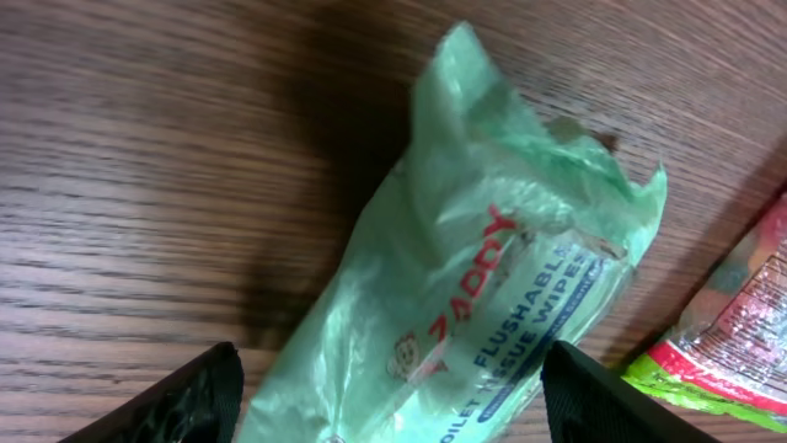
Give the distance from the end effector fingertips to the pale green pack seen at 504,234. Roughly 4.1 cm
